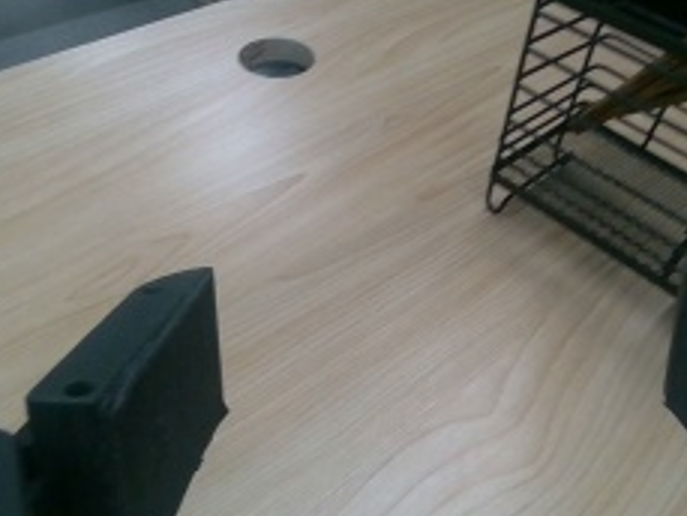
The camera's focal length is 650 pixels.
The camera depth at the spot at [451, 424] is 25.4 cm.
Measured from the camera, the farther of the spot at [58, 292] and the spot at [475, 172] is the spot at [475, 172].
From the lens, the spot at [271, 82] is about 41.3 cm away.
Comparing the spot at [148, 79] and the spot at [493, 424], the smaller distance from the camera belongs to the spot at [493, 424].
The spot at [670, 145] is at a depth of 38.6 cm.
